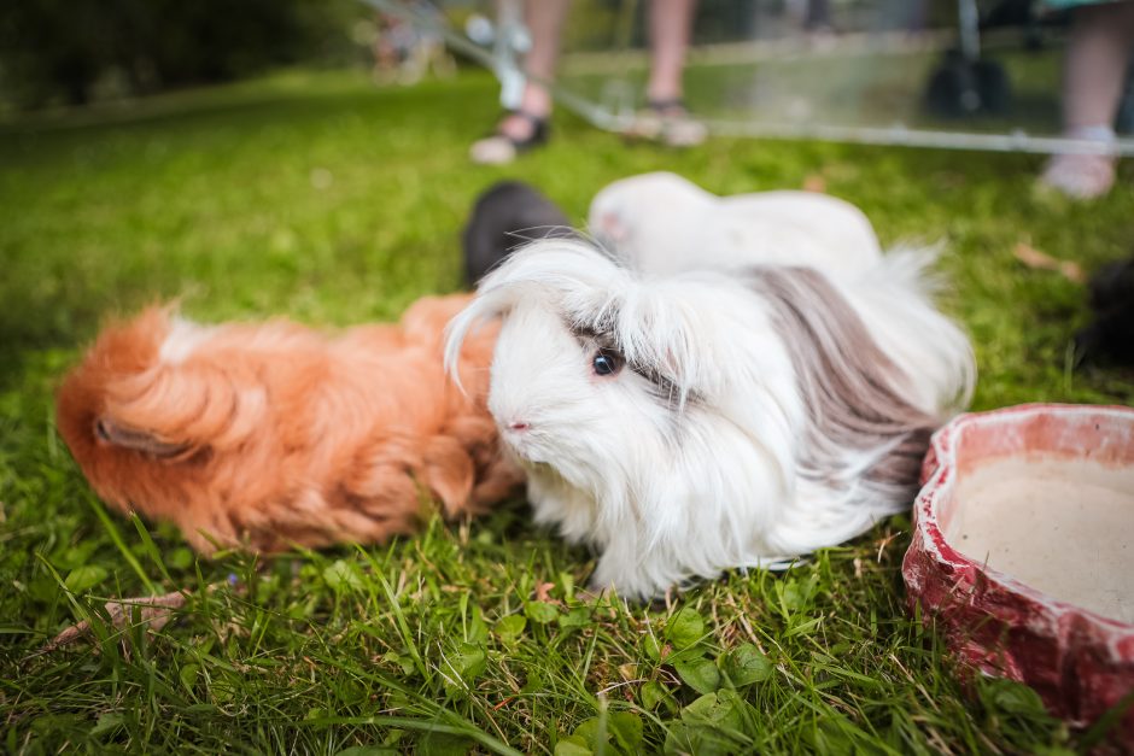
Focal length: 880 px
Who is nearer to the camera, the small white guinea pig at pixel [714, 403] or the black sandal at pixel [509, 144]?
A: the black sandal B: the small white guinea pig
B
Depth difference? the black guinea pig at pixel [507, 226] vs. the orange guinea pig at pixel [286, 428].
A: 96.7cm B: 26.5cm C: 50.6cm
B
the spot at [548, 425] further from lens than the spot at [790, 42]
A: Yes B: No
B
